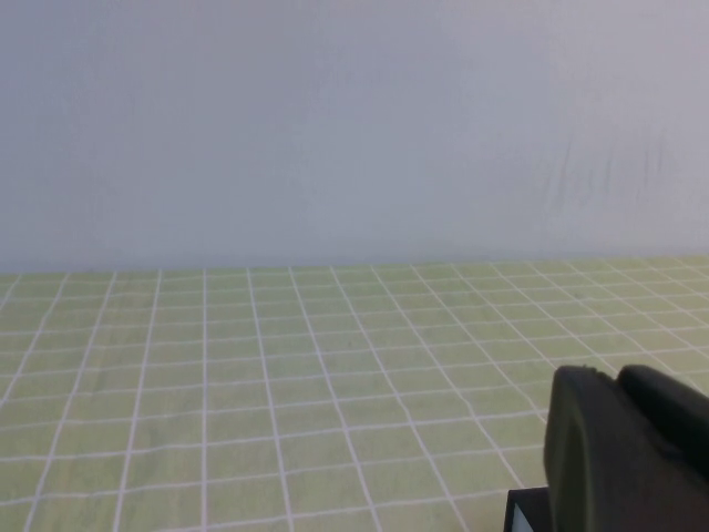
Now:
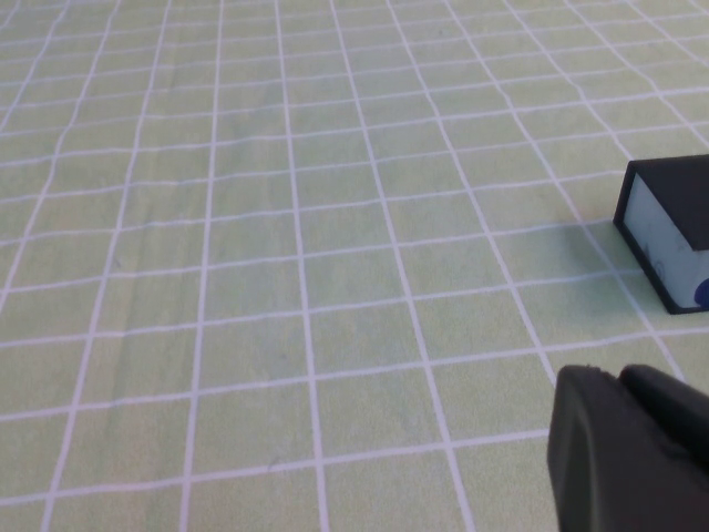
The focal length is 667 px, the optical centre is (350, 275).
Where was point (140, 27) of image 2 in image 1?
[73, 327]
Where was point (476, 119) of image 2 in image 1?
[379, 430]
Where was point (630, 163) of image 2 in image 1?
[510, 492]
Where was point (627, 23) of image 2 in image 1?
[508, 342]
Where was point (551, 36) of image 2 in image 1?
[444, 351]
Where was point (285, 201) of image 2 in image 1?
[193, 516]
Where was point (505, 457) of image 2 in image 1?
out of view
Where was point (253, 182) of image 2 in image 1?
[164, 495]
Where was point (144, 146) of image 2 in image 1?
[60, 454]
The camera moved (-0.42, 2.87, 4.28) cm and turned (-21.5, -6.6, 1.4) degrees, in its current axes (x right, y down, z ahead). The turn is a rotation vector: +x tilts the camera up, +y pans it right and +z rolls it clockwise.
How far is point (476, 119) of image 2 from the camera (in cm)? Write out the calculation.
In image 1: (379, 430)
Lens distortion: small
With the camera's turn undone = (379, 430) rotated by (21.5, 6.6, -1.4) degrees = (457, 175)
Shift in y = 175 - 119 = 56 px
Pixels from centre = 175 - 275 = -100 px
Depth = (focal length * move down - pixels from centre * move ahead) / shift = (667 * 2.87 - (-100) * 4.28) / 56 = (1914.29 - (-428)) / 56 = 2342.29 / 56 = 41.8 cm
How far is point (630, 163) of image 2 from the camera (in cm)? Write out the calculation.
In image 1: (510, 492)
Lens distortion: small
With the camera's turn undone = (510, 492) rotated by (21.5, 6.6, -1.4) degrees = (587, 232)
Shift in y = 232 - 163 = 69 px
Pixels from centre = 232 - 275 = -43 px
Depth = (focal length * move down - pixels from centre * move ahead) / shift = (667 * 2.87 - (-43) * 4.28) / 69 = (1914.29 - (-184.04)) / 69 = 2098.33 / 69 = 30.4 cm
